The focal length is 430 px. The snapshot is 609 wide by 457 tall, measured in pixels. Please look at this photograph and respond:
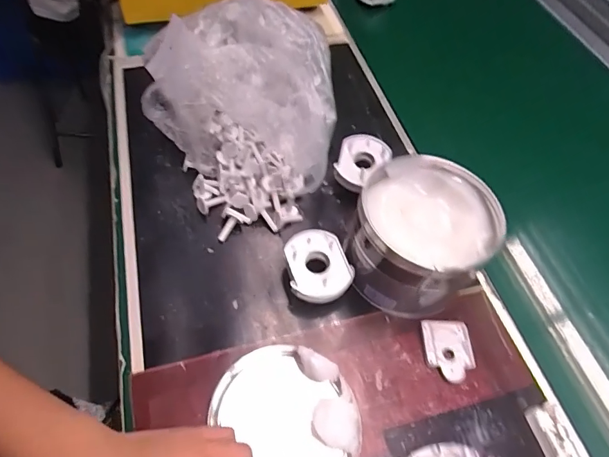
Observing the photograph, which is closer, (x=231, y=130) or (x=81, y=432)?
(x=81, y=432)

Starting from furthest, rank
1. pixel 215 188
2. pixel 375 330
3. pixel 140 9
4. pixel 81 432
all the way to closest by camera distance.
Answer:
pixel 140 9 → pixel 215 188 → pixel 375 330 → pixel 81 432

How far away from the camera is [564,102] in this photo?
94.5 cm

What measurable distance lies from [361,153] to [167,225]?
24.7 centimetres

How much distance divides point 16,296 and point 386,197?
2393 millimetres

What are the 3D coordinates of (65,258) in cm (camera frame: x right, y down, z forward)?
(-121.3, 15.4, 208.3)

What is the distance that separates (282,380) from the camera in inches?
15.73

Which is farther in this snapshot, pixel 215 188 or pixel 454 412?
pixel 215 188

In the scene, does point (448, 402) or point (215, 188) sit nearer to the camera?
point (448, 402)

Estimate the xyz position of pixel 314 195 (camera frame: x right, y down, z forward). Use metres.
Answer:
(0.012, -0.041, 0.525)

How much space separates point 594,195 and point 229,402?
94.8 centimetres

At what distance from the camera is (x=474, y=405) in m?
0.403

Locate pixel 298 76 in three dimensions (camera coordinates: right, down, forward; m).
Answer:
(-0.008, -0.190, 0.530)

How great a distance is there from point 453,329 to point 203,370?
0.247 m

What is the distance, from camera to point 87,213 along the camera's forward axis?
77.28 inches

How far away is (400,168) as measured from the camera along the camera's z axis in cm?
43.8

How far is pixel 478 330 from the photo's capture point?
0.446 meters

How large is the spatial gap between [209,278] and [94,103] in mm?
1461

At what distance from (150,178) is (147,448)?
346 millimetres

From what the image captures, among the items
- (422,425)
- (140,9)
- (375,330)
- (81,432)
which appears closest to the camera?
(81,432)

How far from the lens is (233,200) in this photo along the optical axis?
0.491 meters

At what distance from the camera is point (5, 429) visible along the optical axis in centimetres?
30.3

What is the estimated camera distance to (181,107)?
19.17 inches
